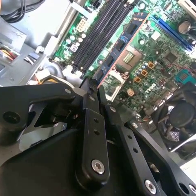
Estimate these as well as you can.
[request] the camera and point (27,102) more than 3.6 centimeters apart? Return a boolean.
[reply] true
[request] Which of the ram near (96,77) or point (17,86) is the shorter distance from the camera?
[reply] point (17,86)
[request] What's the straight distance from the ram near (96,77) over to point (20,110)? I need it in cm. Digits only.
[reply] 10.4
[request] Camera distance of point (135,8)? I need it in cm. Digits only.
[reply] 26.8
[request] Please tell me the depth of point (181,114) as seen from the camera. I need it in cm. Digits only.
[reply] 26.8
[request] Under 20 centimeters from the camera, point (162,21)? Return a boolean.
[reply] false
